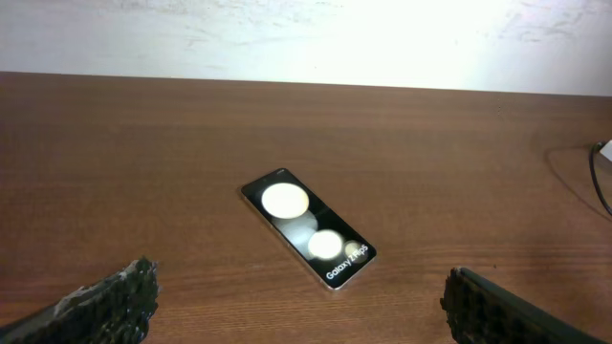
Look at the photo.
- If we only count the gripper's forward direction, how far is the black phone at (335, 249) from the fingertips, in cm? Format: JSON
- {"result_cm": 19.1}
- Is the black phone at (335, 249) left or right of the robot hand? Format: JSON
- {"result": "right"}
